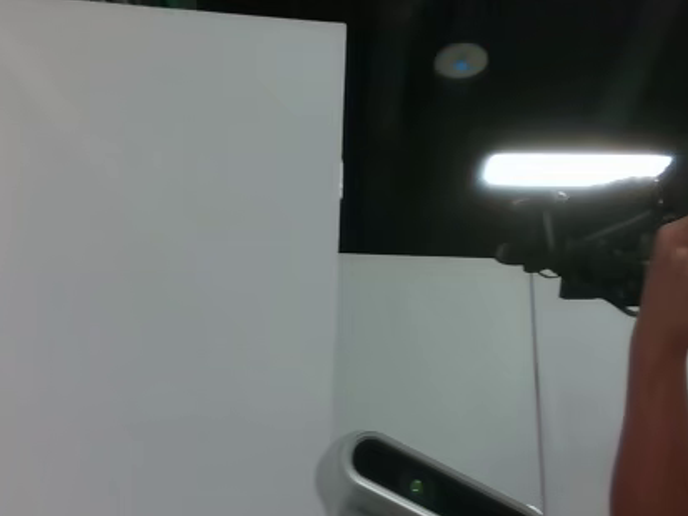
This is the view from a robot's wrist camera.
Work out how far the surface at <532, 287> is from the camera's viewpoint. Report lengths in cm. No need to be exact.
I'd estimate 168 cm.

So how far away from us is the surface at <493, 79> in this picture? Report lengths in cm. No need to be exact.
That's 448 cm.

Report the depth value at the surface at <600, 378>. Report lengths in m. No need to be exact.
Maybe 1.60 m.

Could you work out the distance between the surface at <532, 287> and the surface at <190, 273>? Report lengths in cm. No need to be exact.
It comes to 88 cm.

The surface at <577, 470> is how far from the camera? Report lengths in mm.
It's roughly 1524 mm from the lens.

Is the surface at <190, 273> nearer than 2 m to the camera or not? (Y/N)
Y.

